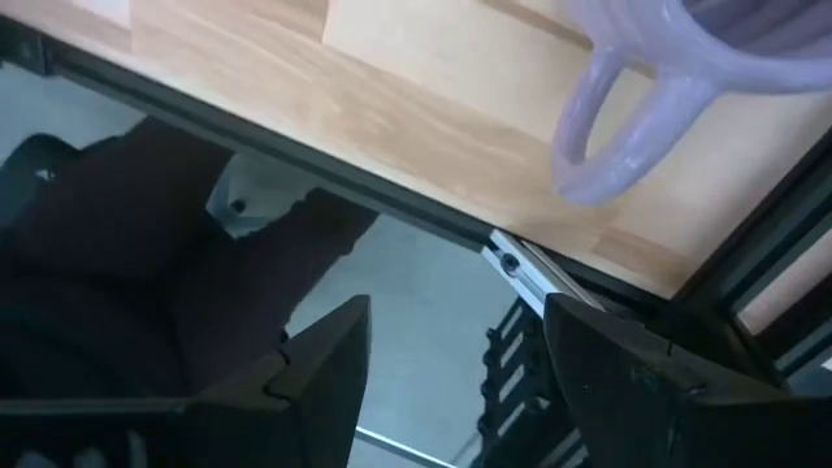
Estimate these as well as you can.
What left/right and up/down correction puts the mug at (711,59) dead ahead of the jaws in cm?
5.5 cm right / 6.0 cm up
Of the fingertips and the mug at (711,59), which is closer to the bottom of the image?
the fingertips
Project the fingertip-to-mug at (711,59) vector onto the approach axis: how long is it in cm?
about 0.6 cm
